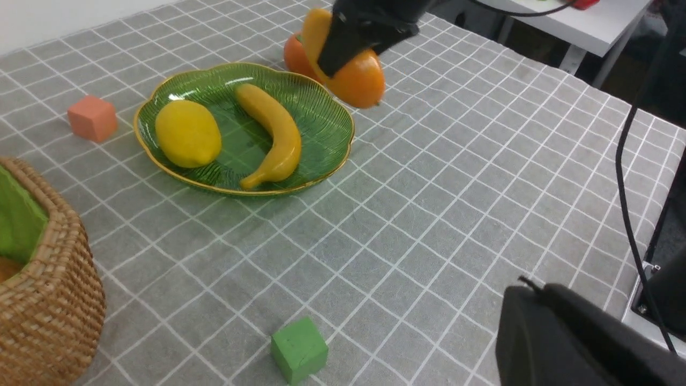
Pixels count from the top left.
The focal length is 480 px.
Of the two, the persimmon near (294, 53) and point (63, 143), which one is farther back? The persimmon near (294, 53).
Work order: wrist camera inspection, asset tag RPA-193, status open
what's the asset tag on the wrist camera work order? The asset tag is RPA-193.
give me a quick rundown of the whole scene A green plate holding a banana and a yellow fruit sits on a gray tiled surface, with a dark gripper holding an orange item near its edge. There's a green block in front, an orange-pink block to the left of the plate, and part of a woven basket at the left edge. A black cable runs down the right side.
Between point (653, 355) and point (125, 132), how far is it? About 59 centimeters.
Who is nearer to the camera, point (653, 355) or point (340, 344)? Point (653, 355).
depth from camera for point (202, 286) About 44 centimeters.
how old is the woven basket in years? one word Unknown
